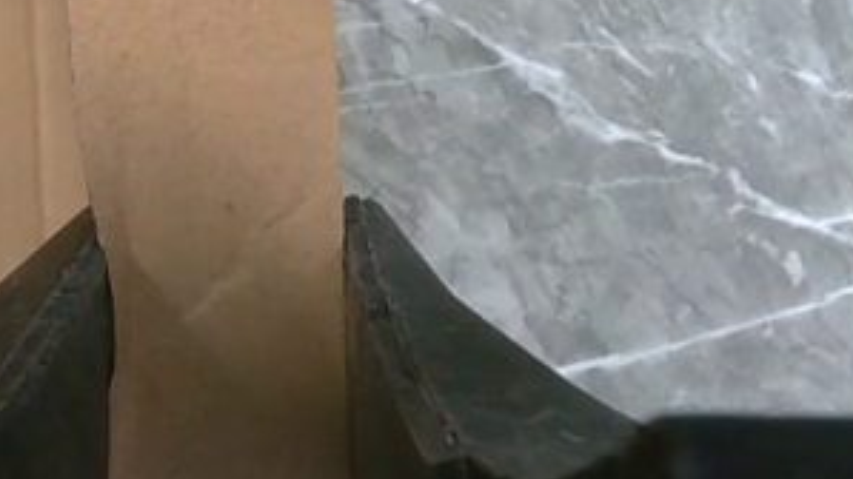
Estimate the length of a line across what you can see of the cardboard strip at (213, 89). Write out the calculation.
True size: about 2.8 cm
Opposite edges: (77, 97), (333, 82)
Size in pixels = sqrt((333 - 77)^2 + (97 - 82)^2) = 256 px
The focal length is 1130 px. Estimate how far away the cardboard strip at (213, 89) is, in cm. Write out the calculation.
Distance from the camera = focal length * true size / size in pixels = 1130 * 2.8 / 256 = 12.4 cm
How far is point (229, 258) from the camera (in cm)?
12.5
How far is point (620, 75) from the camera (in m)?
0.278
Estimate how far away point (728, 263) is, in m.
0.291
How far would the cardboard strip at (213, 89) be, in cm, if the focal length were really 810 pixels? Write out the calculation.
Distance from the camera = focal length * true size / size in pixels = 810 * 2.8 / 256 = 8.9 cm
